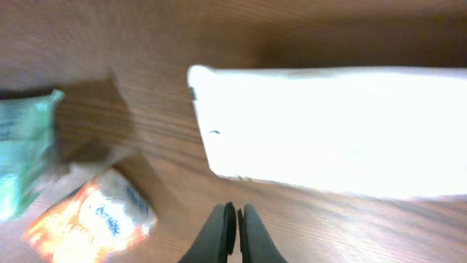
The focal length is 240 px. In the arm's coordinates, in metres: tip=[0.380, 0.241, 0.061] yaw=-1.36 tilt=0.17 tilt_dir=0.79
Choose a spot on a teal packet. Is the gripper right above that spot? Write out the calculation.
Teal packet: at (28, 159)
Going straight down, the gripper lands at: (239, 161)
Gap right in the image ≈ -0.113 m
Gap up in the image ≈ 0.009 m
Image right, in the arm's axes = (cos(yaw), sin(yaw)) = (cos(-1.36), sin(-1.36)) = (0.209, -0.978)
Image up, in the arm's axes = (-sin(yaw), cos(yaw)) = (0.978, 0.209)
Move = gap right × image right + gap up × image up = -0.113 × (0.209, -0.978) + 0.009 × (0.978, 0.209) = (-0.015, 0.112) m
Target = tip + move = (0.380, 0.241) + (-0.015, 0.112) = (0.365, 0.353) m
Length of the move = √((-0.015)² + 0.112²) = 0.113 m
Lined up (within 0.02 m)? 0.113 ≥ 0.02, so no
